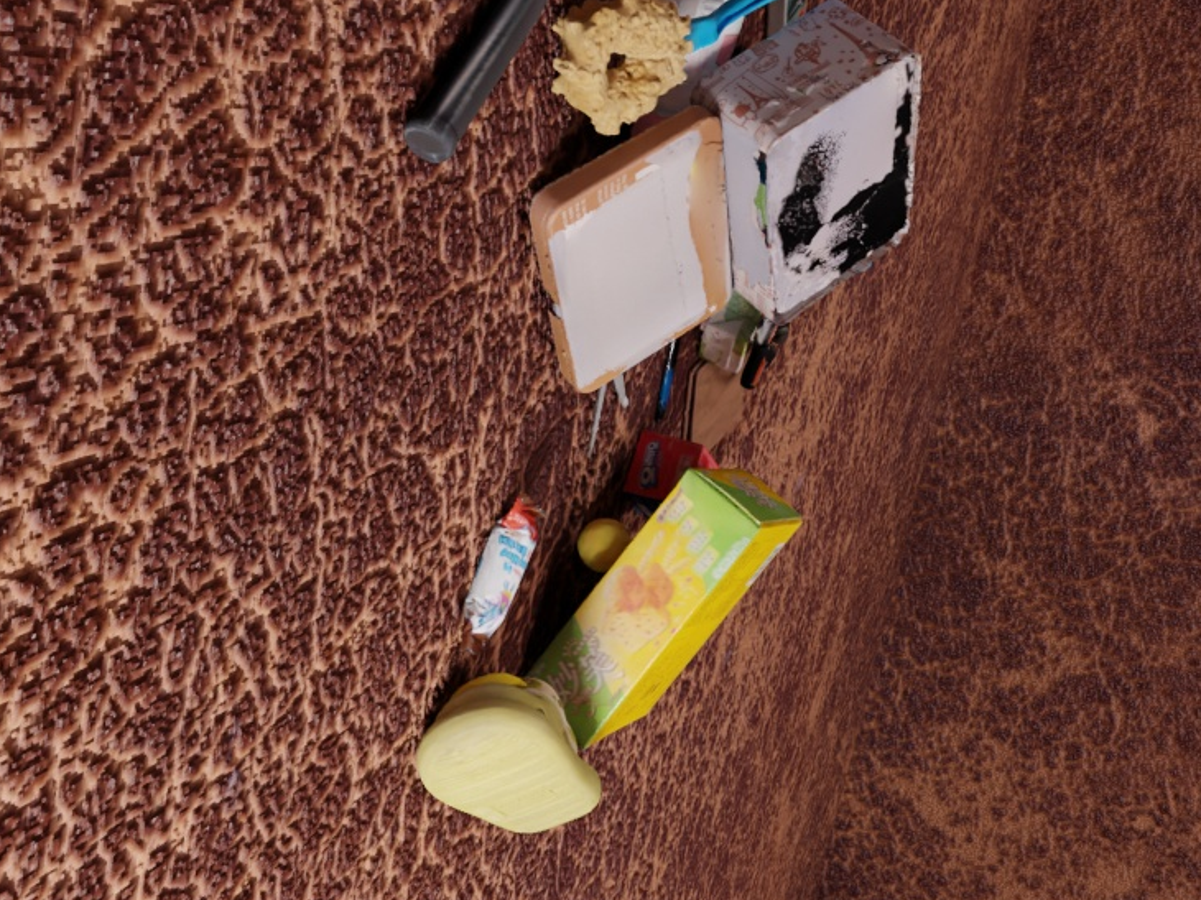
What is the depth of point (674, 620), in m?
1.089
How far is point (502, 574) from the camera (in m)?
0.938
